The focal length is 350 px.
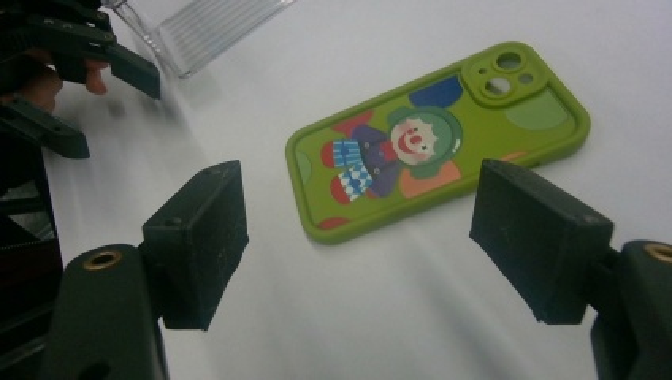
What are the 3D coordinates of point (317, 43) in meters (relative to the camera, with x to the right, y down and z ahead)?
(-0.013, -0.111, 0.261)

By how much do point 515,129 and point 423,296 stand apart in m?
0.10

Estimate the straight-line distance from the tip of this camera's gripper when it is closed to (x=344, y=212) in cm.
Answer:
6.9

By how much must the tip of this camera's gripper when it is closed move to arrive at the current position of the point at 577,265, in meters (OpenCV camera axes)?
(0.041, 0.009, -0.042)

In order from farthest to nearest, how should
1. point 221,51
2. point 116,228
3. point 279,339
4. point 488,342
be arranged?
point 221,51, point 116,228, point 279,339, point 488,342

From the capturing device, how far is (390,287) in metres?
0.17

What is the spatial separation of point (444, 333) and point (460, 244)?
4.2cm

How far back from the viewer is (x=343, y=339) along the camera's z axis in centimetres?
16.4

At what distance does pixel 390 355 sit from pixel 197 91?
0.794ft

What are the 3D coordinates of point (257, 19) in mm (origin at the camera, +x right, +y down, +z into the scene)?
(-67, -145, 293)

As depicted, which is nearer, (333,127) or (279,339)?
(279,339)

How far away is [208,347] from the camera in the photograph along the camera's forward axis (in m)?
0.18

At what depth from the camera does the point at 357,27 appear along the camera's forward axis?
25.5 centimetres

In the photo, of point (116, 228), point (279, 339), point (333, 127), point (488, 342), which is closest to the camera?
point (488, 342)

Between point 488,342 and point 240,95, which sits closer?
point 488,342

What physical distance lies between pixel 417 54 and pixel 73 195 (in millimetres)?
281

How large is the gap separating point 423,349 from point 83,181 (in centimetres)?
28.2

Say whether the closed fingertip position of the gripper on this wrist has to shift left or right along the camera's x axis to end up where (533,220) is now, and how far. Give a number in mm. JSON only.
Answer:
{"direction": "right", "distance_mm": 37}

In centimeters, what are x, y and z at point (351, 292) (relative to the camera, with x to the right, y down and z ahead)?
(0.8, 5.1, 17.3)

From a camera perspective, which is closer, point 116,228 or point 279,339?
point 279,339

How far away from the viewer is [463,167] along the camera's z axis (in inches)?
6.82

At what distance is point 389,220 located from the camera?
17.8 cm

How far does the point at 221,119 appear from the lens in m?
0.26

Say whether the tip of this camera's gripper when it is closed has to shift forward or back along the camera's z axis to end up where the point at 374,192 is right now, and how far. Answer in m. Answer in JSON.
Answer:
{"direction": "forward", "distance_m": 0.069}

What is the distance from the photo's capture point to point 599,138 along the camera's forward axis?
6.65 inches

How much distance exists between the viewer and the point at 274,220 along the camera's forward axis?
8.05 inches

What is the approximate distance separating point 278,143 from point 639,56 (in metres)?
0.21
